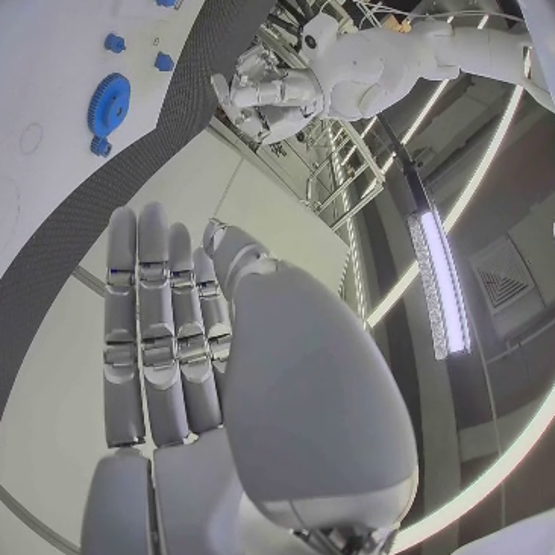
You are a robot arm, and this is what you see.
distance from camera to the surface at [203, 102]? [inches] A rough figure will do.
19 in from the camera.
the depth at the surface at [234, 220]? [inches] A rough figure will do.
Roughly 52 in.
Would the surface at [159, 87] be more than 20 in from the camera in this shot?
No.
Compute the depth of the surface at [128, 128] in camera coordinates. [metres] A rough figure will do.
I'd say 0.23 m.
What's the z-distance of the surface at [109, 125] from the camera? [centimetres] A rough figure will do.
It's 16 cm away.
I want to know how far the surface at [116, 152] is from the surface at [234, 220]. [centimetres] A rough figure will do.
109 cm or so.
